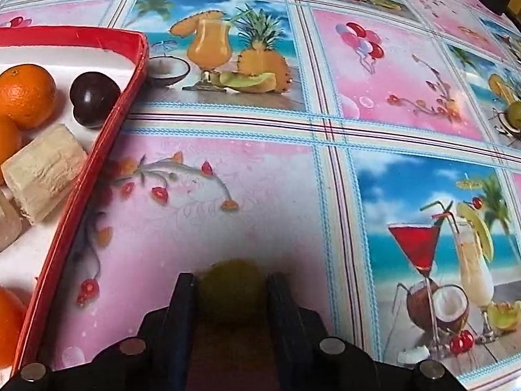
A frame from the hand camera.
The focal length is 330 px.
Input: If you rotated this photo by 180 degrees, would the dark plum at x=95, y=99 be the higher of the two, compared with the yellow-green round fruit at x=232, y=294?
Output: no
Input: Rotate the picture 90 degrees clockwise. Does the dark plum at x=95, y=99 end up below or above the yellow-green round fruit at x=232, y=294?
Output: above
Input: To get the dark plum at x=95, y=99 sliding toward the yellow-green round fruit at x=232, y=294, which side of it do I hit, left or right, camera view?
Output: left
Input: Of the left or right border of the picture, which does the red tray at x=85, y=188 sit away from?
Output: right
